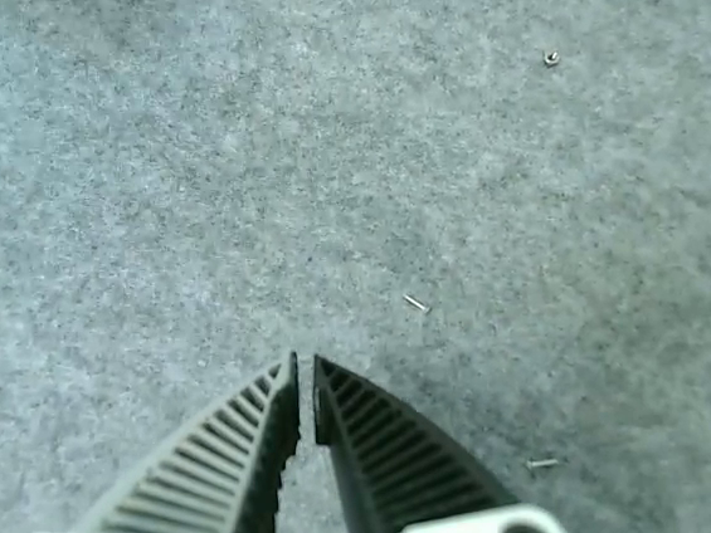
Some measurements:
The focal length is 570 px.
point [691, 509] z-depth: 16.8 cm
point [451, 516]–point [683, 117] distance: 18.9 cm
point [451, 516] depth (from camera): 8.1 cm
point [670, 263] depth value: 19.1 cm
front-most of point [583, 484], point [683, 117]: point [583, 484]
